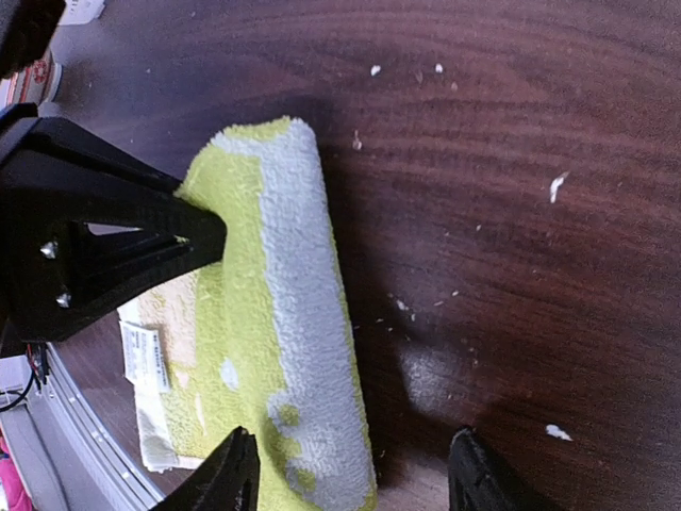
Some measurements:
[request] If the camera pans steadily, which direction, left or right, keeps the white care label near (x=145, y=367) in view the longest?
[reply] Left.
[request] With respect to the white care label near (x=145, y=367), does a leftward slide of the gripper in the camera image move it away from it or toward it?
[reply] Toward it.
